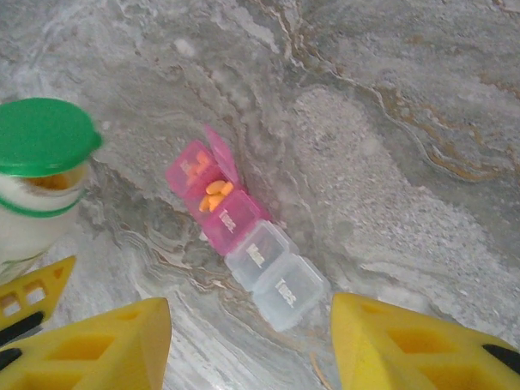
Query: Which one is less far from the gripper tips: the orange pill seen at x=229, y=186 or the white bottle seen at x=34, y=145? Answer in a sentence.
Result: Of the two candidates, the orange pill seen at x=229, y=186 and the white bottle seen at x=34, y=145, the one nearest the TCP is the white bottle.
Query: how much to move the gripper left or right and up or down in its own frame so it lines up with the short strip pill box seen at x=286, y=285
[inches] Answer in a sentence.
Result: The sideways and vertical offset from the gripper's axis to the short strip pill box seen at x=286, y=285 is 0.9 inches to the right and 2.5 inches down.
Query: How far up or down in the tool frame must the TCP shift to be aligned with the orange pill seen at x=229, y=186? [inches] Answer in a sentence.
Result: The TCP, moving up or down in the tool frame to center on the orange pill seen at x=229, y=186, needs to go 1.4 inches down.
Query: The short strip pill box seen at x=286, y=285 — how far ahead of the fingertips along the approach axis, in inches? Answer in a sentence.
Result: The remaining forward travel before the fingers are even with the short strip pill box seen at x=286, y=285 is 3.2 inches.
